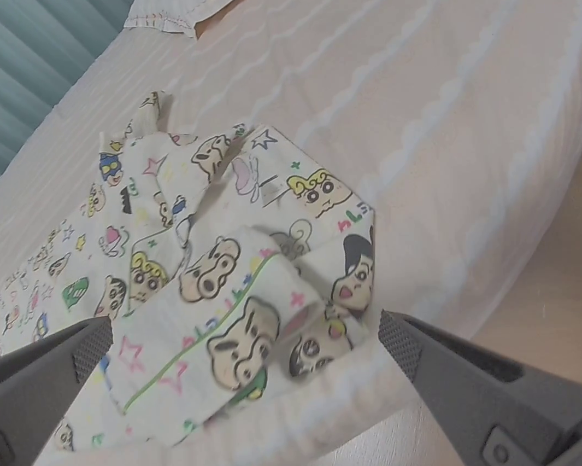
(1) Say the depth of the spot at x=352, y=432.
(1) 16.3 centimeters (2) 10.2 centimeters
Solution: 1
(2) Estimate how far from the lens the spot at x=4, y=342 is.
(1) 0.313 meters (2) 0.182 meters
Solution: 1
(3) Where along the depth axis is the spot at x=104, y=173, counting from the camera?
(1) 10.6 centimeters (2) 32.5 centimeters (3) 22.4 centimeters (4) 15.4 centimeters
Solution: 2
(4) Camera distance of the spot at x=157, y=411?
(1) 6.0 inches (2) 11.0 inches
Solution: 1
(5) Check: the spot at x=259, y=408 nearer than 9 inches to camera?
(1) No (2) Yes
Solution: 2
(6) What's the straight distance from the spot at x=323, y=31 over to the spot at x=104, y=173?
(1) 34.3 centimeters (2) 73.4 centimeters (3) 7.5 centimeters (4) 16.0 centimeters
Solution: 1
